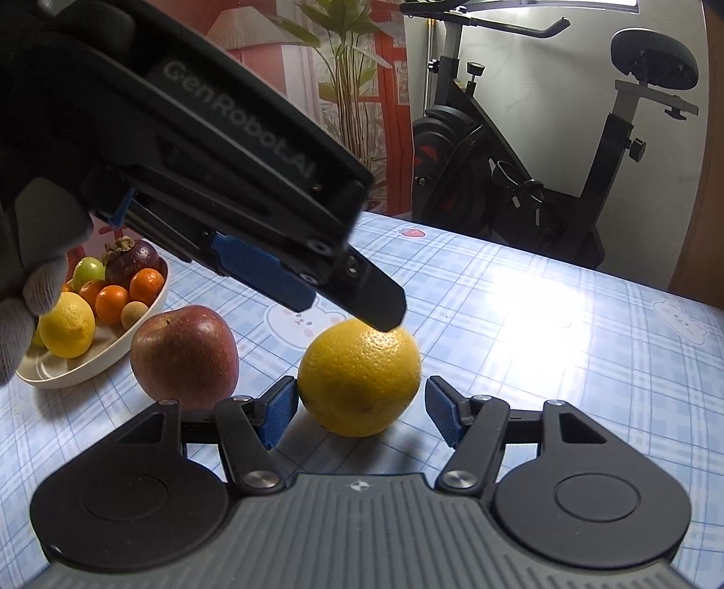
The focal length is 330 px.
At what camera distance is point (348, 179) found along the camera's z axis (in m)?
0.075

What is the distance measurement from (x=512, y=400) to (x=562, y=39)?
1.156 metres

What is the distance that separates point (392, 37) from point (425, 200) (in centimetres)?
58.1

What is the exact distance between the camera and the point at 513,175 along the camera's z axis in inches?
27.09

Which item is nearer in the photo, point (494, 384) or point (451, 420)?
point (451, 420)

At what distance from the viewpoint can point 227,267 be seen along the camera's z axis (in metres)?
0.145

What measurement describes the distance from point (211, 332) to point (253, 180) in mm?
129

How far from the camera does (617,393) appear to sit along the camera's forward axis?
15.6 centimetres

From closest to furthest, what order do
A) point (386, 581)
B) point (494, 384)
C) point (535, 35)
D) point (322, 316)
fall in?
point (386, 581) → point (494, 384) → point (322, 316) → point (535, 35)

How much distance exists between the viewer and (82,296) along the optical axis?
250 millimetres

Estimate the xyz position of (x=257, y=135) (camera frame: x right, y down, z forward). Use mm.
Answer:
(-20, -33, 62)

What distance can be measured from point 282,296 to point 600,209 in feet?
2.653

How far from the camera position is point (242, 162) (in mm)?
60

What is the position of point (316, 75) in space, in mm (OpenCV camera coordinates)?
(-103, -597, 780)

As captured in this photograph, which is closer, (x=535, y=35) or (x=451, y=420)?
(x=451, y=420)

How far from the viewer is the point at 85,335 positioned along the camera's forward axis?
0.215 meters

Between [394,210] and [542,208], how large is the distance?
1.611ft

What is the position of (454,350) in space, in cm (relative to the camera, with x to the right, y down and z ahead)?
(6.3, 3.5, 20.6)

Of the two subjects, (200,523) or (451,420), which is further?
(451,420)

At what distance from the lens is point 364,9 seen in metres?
0.719

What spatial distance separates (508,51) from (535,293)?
3.799ft

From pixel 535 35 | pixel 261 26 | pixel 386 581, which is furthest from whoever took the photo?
pixel 535 35

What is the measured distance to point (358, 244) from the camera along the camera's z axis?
33.9 centimetres
